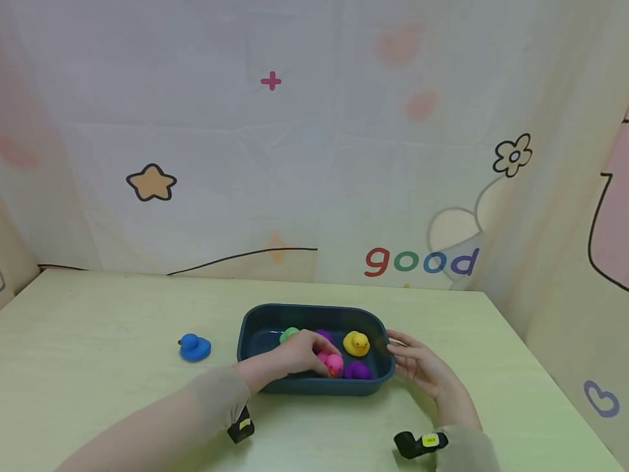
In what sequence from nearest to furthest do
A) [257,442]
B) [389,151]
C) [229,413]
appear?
[229,413] → [257,442] → [389,151]

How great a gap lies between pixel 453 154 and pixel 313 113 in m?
0.284

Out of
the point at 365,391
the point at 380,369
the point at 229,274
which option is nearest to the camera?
the point at 365,391

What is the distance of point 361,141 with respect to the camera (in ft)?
2.130

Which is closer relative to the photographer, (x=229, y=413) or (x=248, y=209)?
(x=229, y=413)

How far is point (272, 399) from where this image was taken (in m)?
0.492

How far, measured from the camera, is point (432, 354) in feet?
1.706

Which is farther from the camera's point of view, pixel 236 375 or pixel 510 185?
pixel 510 185

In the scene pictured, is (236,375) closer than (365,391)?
Yes

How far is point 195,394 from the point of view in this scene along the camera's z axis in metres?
0.376

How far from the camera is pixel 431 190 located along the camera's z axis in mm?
700

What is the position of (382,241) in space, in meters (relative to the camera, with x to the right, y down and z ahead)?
(0.149, 0.015, 0.750)

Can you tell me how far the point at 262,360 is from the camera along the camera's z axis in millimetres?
447

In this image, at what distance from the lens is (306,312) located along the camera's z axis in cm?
63.2

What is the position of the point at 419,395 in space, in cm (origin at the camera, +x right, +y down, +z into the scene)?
(16.0, 27.2, 52.3)

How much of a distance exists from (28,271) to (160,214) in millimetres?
322

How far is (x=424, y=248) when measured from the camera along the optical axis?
0.764 meters

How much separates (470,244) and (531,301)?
172 mm

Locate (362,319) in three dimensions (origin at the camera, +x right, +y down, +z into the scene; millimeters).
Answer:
(89, 172, 623)

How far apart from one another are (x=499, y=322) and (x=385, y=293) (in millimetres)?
238

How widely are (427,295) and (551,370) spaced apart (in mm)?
262

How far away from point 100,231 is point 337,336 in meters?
0.540

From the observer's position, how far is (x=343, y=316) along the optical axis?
2.055ft
